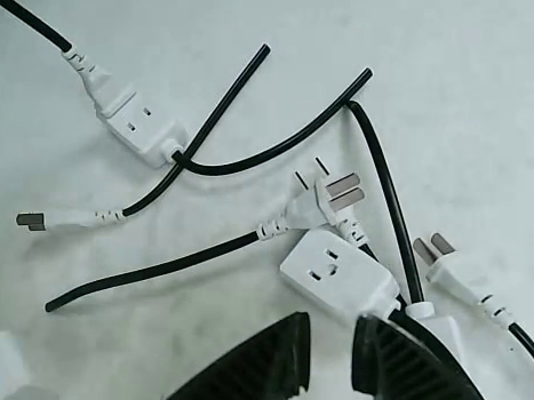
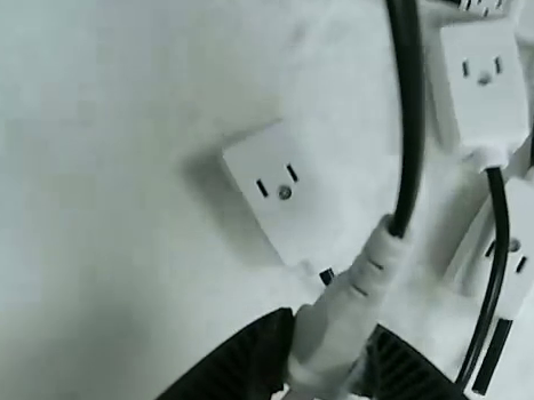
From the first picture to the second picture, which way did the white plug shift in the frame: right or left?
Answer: Right.
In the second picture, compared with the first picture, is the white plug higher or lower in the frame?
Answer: Higher.
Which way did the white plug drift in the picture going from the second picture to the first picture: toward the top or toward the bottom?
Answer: Toward the bottom.
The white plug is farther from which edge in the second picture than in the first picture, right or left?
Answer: Left.
